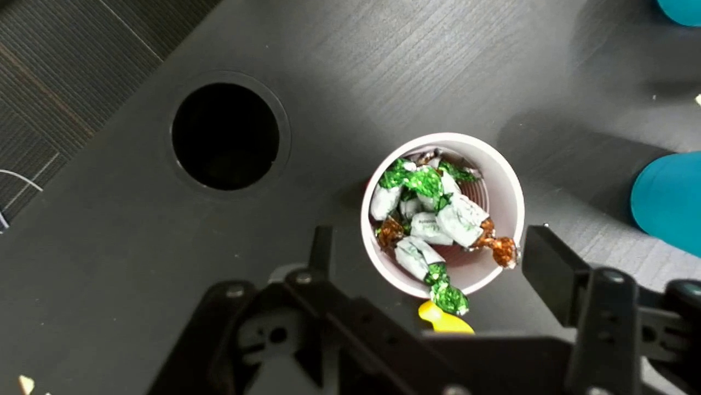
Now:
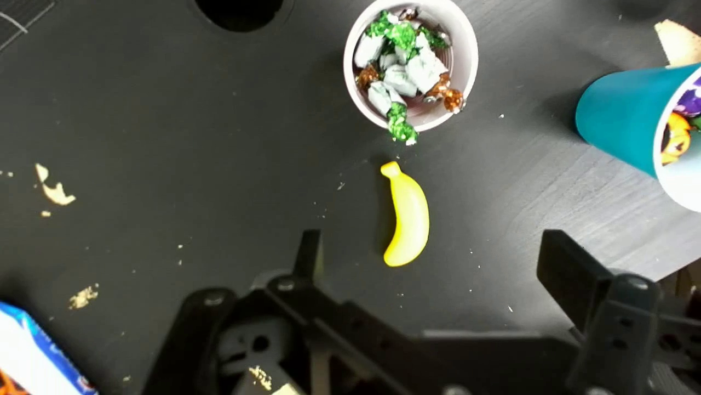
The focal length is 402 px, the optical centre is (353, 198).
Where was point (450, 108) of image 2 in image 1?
[503, 263]
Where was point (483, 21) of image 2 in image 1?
[505, 130]
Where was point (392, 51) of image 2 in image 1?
[413, 196]
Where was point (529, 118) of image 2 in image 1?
[577, 219]
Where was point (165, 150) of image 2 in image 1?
[166, 332]
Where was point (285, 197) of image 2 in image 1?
hidden
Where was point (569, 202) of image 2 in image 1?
hidden
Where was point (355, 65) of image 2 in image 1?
[372, 217]
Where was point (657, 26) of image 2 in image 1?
[697, 98]
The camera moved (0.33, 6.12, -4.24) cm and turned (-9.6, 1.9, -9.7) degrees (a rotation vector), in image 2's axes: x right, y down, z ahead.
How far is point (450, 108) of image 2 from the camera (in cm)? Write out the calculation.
In image 1: (503, 263)
Lens distortion: small
Without the rotation = (503, 263) rotated by (9.6, -1.9, 9.7) degrees = (478, 217)
Shift in y = 217 − 108 = 109 px
Pixels from centre = 217 − 198 = 19 px
Depth = (focal length × move down − pixels from centre × move ahead) / shift = (402 × 6.12 − 19 × (-4.24)) / 109 = (2460.24 − (-80.56)) / 109 = 2540.8 / 109 = 23.3 cm
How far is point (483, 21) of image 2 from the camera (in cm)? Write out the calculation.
In image 1: (505, 130)
Lens distortion: small
Without the rotation = (505, 130) rotated by (9.6, -1.9, 9.7) degrees = (511, 86)
Shift in y = 86 − 21 = 65 px
Pixels from centre = 86 − 198 = -112 px
Depth = (focal length × move down − pixels from centre × move ahead) / shift = (402 × 6.12 − (-112) × (-4.24)) / 65 = (2460.24 − 474.88) / 65 = 1985.36 / 65 = 30.5 cm
